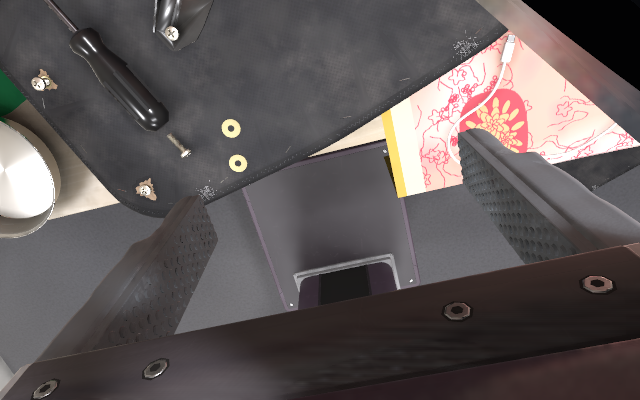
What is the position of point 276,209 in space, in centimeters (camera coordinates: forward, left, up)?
(109.6, 11.1, -2.4)

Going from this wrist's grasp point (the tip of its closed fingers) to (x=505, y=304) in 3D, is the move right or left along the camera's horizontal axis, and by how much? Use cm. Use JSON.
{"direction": "right", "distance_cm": 2.3}

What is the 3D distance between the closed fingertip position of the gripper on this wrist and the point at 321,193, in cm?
89.0

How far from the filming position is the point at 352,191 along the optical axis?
42.20 inches

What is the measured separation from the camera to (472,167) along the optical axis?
0.522 feet

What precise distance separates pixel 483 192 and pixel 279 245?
1006 millimetres

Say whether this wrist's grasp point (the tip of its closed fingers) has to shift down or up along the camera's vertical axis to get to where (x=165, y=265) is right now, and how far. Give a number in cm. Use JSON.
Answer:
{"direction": "down", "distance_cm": 2.6}

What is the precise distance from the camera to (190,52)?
1.257 ft

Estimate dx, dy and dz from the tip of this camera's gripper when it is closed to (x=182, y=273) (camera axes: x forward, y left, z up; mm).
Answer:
(-31, 54, -31)

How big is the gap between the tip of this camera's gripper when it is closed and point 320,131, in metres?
0.233

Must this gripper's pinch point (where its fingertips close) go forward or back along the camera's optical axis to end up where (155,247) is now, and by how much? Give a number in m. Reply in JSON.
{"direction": "back", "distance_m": 0.039}

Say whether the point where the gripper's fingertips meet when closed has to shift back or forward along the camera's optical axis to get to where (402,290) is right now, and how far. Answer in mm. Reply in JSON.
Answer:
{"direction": "back", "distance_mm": 111}

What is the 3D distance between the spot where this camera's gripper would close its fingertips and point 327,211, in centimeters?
91.1

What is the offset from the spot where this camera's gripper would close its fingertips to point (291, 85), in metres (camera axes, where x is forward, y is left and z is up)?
(0.208, 0.031, 0.100)

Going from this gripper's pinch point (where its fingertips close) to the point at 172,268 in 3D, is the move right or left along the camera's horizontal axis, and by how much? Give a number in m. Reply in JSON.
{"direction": "left", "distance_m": 0.056}

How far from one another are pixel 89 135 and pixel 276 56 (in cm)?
19.8

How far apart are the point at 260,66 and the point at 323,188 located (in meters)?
0.692

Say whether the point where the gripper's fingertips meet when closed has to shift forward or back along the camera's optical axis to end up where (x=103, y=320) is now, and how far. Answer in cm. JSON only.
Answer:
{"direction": "back", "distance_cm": 7.3}

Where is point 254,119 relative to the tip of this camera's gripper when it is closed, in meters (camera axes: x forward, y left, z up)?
(0.221, 0.067, 0.072)

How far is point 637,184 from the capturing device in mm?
1310
